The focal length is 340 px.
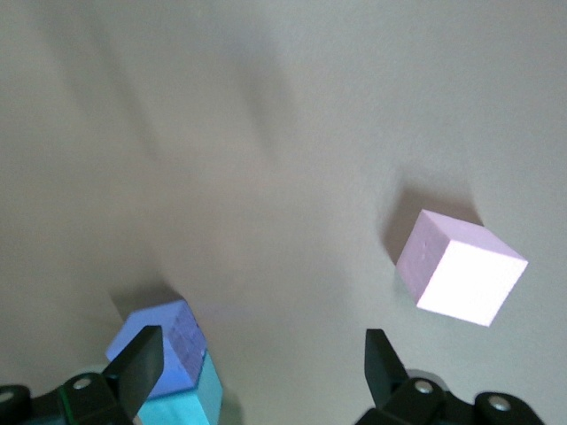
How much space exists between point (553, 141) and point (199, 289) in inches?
13.01

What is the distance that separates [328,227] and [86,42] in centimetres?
24.2

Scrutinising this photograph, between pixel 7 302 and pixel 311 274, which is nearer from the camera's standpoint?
pixel 311 274

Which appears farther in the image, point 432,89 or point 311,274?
point 311,274

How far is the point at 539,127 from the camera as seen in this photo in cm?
26.5

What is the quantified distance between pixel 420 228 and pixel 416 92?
109mm

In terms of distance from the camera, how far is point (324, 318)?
1.119 feet

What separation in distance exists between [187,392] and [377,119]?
11.60 inches

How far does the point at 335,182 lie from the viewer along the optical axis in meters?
0.29

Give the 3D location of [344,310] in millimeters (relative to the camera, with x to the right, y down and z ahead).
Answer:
(57, 92, 336)

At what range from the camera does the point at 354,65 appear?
0.26 metres

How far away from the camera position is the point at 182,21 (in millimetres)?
252

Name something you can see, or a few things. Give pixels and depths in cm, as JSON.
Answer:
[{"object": "pink block", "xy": [460, 279], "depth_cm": 24.8}, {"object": "teal block", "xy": [190, 402], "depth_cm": 31.7}, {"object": "purple block", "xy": [184, 343], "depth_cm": 31.8}]

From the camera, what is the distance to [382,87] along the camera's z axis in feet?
0.85

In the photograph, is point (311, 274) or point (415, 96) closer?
point (415, 96)

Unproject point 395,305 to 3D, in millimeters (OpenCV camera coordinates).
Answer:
(106, 87, 332)

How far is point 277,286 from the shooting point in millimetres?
331

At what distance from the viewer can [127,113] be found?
27.8cm
